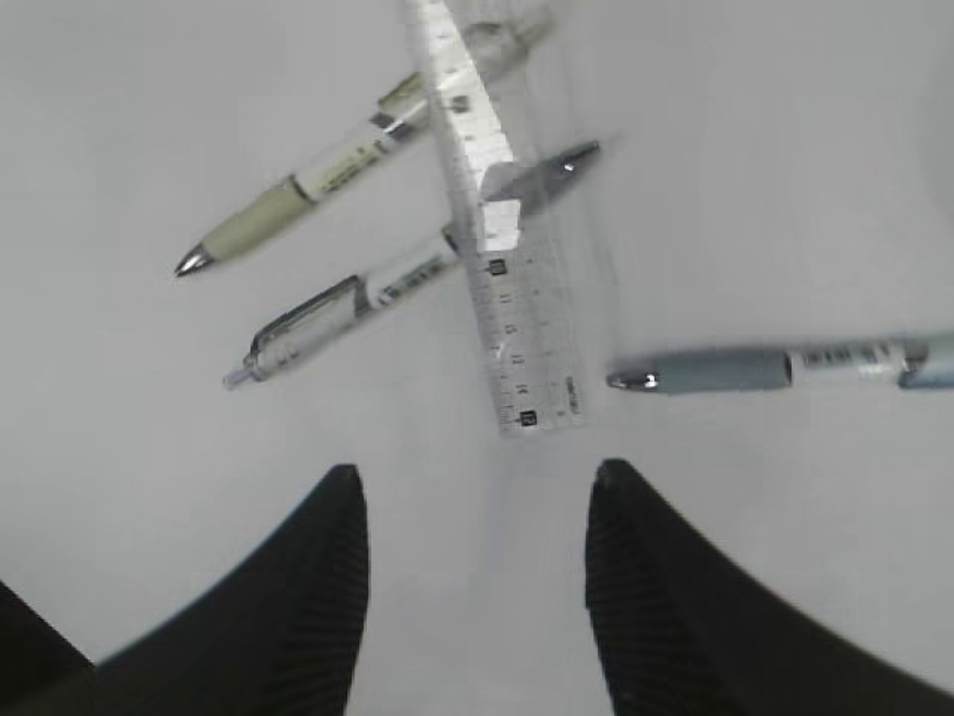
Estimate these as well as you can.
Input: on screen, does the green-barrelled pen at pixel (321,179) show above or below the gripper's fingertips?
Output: above
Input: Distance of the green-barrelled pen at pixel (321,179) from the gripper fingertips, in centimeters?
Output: 14.3 cm
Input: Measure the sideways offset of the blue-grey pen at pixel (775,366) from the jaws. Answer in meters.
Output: 0.096 m right
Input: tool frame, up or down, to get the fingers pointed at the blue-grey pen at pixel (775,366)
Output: down
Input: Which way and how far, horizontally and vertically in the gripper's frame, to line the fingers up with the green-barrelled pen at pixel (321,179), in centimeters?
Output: 4.6 cm left, then 2.0 cm up
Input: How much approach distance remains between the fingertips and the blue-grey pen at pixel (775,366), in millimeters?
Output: 101 mm
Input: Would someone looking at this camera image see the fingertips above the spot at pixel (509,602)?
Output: yes
